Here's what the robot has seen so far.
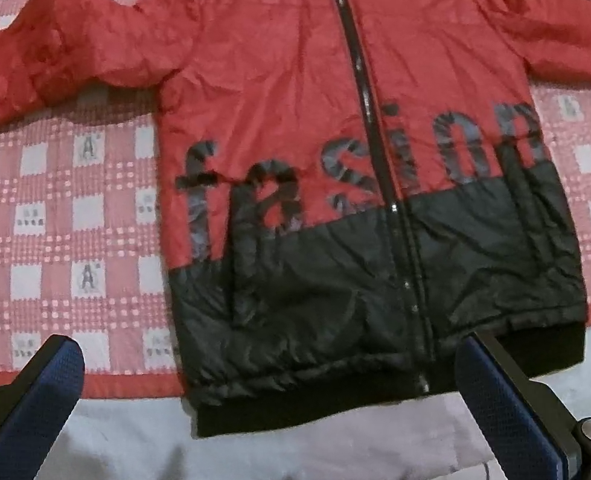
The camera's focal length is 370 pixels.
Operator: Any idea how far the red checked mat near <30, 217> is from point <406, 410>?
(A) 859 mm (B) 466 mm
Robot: B
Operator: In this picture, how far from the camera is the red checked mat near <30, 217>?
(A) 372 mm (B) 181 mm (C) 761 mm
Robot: A
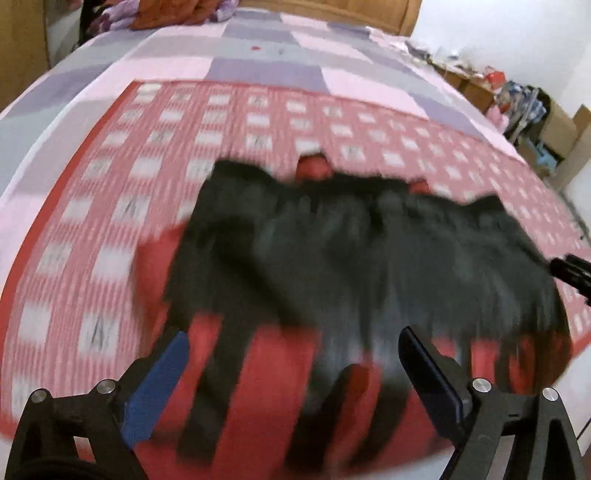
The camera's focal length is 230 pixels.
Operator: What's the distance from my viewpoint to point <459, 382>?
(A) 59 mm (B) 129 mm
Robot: A
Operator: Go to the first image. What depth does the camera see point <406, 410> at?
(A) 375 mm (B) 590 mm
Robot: A
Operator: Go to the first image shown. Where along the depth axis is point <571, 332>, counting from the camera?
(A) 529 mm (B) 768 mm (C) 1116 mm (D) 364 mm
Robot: D
